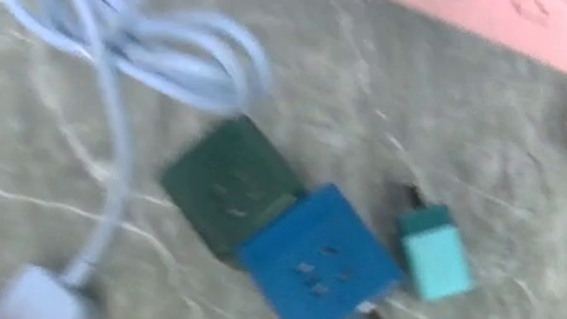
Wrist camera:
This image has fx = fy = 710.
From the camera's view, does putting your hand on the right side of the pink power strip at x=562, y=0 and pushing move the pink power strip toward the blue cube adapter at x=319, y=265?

yes

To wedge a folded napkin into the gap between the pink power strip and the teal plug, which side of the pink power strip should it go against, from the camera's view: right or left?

left

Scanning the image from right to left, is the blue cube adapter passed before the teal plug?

no

